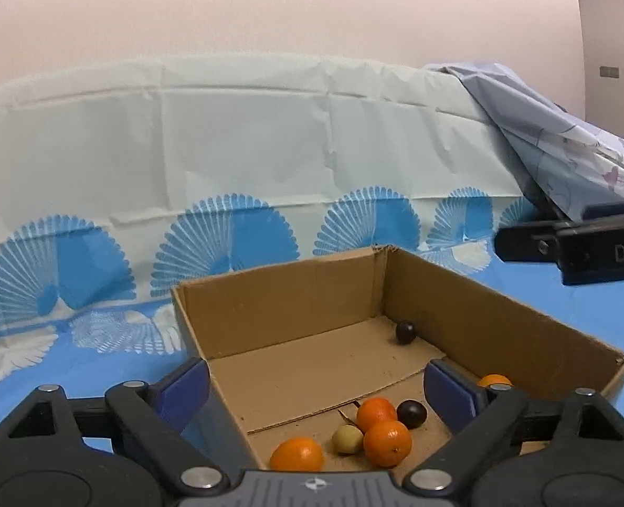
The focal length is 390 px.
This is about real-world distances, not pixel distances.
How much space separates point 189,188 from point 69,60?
1.316 ft

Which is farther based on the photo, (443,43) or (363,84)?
(443,43)

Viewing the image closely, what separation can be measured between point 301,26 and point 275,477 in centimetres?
96.6

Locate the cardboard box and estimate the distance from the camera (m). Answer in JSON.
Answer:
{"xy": [514, 318], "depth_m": 0.349}

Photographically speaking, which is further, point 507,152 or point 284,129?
point 507,152

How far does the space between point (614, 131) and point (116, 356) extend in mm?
3344

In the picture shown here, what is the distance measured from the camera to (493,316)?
1.233 feet

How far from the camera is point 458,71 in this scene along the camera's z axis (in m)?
0.964

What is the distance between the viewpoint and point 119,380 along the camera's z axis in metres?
0.432

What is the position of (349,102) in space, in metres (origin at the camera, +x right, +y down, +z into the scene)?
(0.076, -0.315, 0.770)

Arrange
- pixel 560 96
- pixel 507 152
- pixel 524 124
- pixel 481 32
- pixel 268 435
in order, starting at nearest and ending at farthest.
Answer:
1. pixel 268 435
2. pixel 524 124
3. pixel 507 152
4. pixel 481 32
5. pixel 560 96

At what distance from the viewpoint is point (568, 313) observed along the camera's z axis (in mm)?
566

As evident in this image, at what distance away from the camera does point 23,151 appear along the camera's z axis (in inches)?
19.10

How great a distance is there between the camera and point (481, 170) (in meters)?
0.961

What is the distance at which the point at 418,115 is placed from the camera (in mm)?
858

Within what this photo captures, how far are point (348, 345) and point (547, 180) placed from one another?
0.903 metres

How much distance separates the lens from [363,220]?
2.625ft

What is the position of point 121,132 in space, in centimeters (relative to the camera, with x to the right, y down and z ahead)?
(-31.2, -20.1, 56.6)
